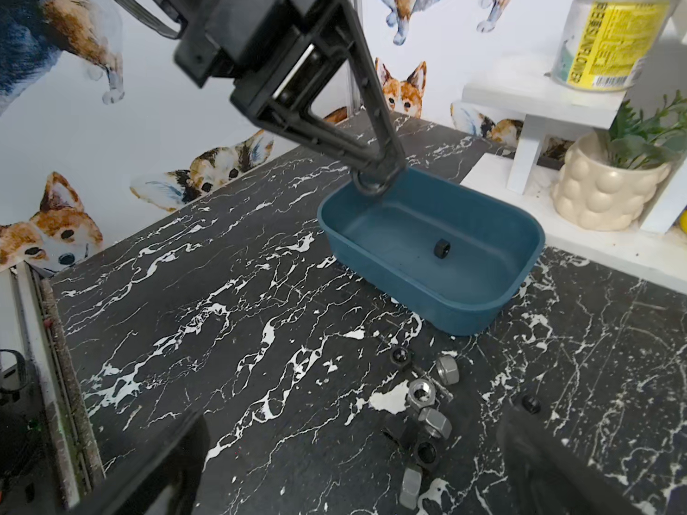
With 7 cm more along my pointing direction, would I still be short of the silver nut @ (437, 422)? Yes.
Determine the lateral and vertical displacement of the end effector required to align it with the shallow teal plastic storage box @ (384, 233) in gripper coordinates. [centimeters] Shift 3.9 cm to the right and 9.5 cm down.
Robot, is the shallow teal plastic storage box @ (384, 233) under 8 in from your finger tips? No.
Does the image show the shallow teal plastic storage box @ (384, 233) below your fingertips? No.
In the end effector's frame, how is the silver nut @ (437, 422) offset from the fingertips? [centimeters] The TCP reaches the silver nut @ (437, 422) after a tool-frame translation of 6.6 cm to the right, 14.4 cm down and 10.6 cm forward.
